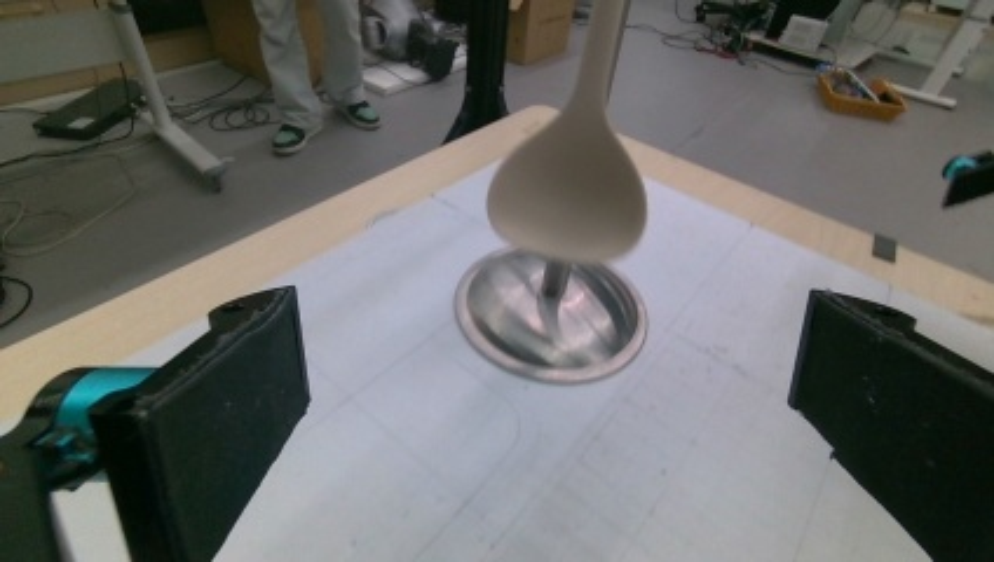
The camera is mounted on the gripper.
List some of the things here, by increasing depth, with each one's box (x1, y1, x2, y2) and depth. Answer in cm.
1. beige spoon: [488, 0, 647, 265]; 27.9 cm
2. metal utensil stand: [455, 248, 647, 384]; 38.3 cm
3. orange basket: [818, 75, 907, 122]; 241.1 cm

